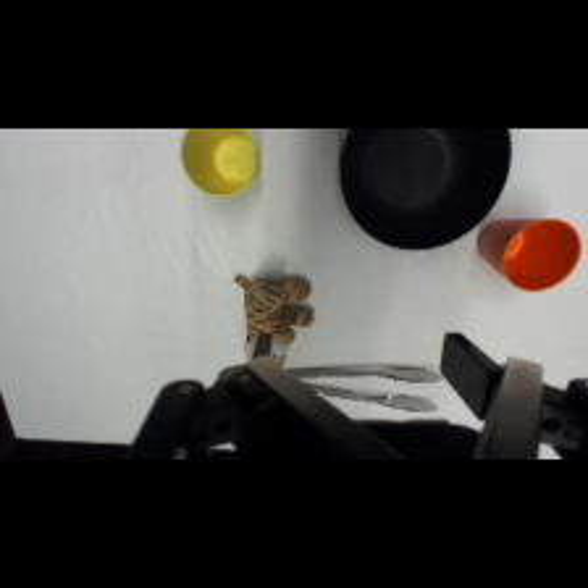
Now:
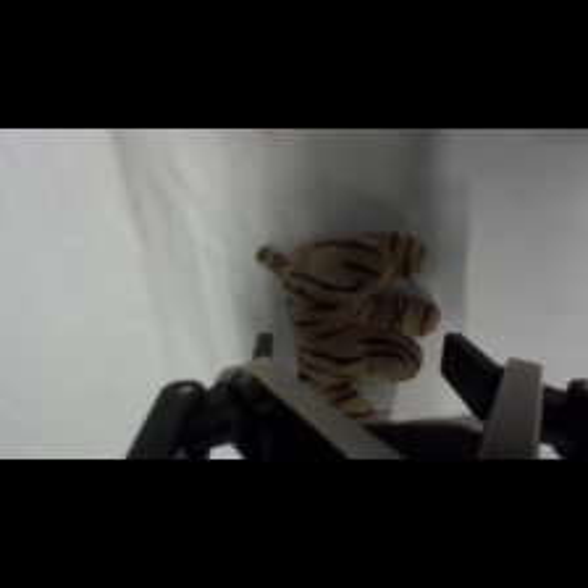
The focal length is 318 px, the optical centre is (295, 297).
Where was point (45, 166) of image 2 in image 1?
[135, 222]
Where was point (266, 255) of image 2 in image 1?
[239, 279]
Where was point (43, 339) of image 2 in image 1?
[117, 304]
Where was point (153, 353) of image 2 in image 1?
[176, 318]
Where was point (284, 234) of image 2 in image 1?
[249, 271]
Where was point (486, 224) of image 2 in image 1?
[340, 281]
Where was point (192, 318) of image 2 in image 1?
[199, 304]
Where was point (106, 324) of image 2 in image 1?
[153, 300]
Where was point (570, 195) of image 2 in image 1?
[376, 274]
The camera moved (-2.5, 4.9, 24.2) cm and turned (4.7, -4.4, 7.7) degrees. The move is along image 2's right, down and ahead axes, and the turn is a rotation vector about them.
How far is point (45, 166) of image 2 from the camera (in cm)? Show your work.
In image 1: (135, 222)
Lens distortion: small
Corrected for the turn = (135, 222) rotated by (-4.7, 4.4, -7.7) degrees = (160, 270)
Parallax in x = 160 - 45 = 115 px
Pixels from centre = 160 - 295 = -135 px
Depth = (focal length * move right - pixels from centre * move ahead) / parallax = (318 * (-2.5) - (-135) * 24.2) / 115 = (-795 - (-3267)) / 115 = 2472 / 115 = 21.5 cm
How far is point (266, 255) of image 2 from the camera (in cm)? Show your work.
In image 1: (239, 279)
Lens distortion: small
Corrected for the turn = (239, 279) rotated by (-4.7, 4.4, -7.7) degrees = (264, 311)
Parallax in y = 311 - 255 = 56 px
Pixels from centre = 311 - 297 = 14 px
Depth = (focal length * move down - pixels from centre * move ahead) / parallax = (318 * 4.9 - 14 * 24.2) / 56 = (1558.2 - 338.8) / 56 = 1219.4 / 56 = 21.8 cm
